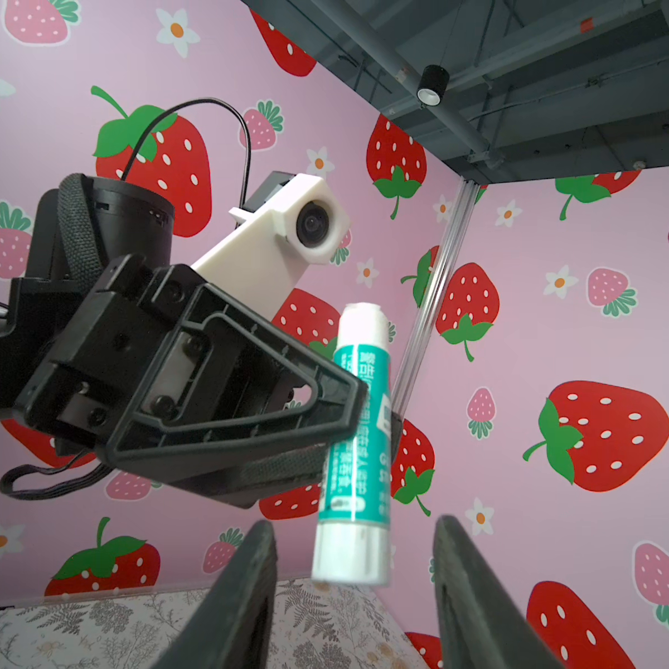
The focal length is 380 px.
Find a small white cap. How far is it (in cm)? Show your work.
Pixel: (353, 556)
Edge pixels: (314, 551), (390, 556)
Apparent size = sqrt((390 - 314)^2 + (556 - 551)^2) = 76 px
Actual size: about 1.9 cm
Distance from the camera = focal length * actual size / apparent size = 380 * 1.9 / 76 = 9.5 cm
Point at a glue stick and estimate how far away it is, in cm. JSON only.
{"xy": [353, 505], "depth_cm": 9.5}
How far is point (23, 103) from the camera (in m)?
0.473
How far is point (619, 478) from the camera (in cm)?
54.1
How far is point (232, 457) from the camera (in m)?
0.117
